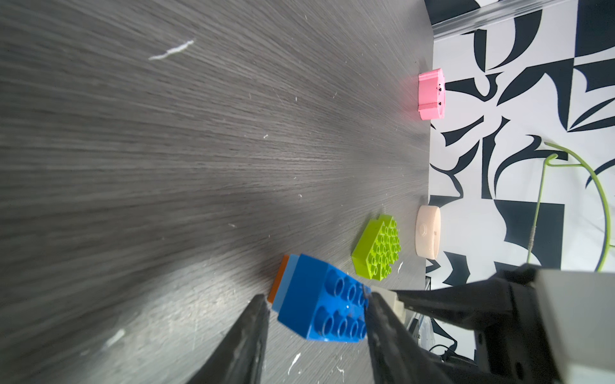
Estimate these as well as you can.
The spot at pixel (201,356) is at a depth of 11.2 cm.
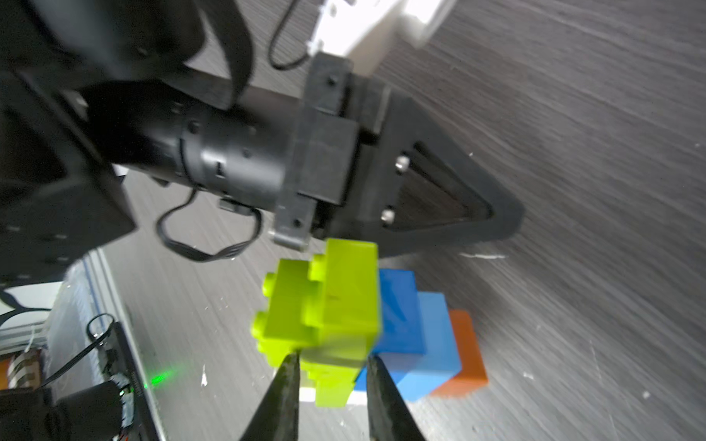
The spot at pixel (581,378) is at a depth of 13.0 cm.
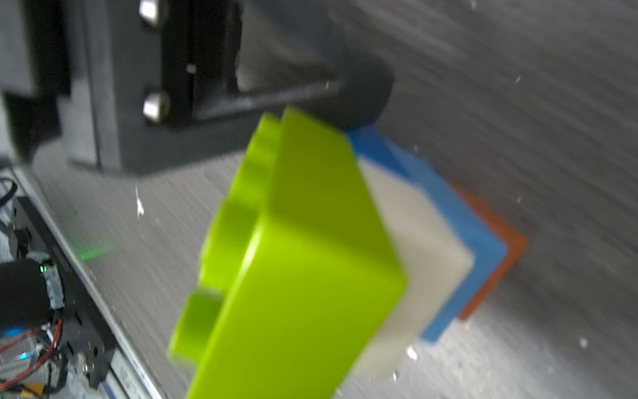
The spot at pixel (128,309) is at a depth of 27.5 cm.
